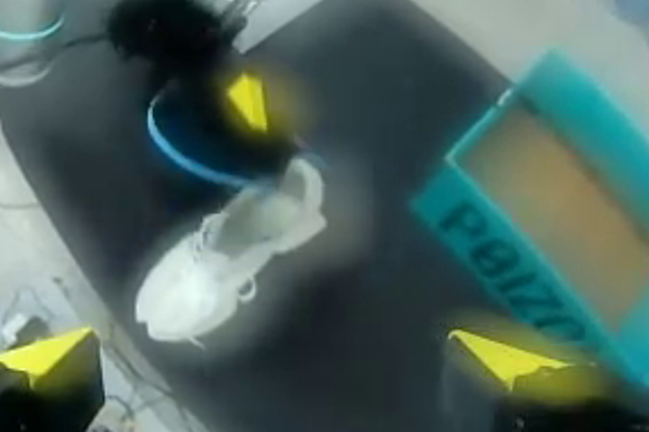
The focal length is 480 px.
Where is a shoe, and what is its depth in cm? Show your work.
Position in the image: (194, 289)
Opposite edges: (148, 331), (320, 175)
Size in the image = √((320 - 148)² + (331 - 175)²) = 232 px
Physical size ≈ 28.0 cm
Depth = focal length · physical size / size in the image = 480 · 28.0 / 232 = 57.9 cm
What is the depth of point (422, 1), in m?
1.89
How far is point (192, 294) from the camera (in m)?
0.53
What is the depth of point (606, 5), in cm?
193.7
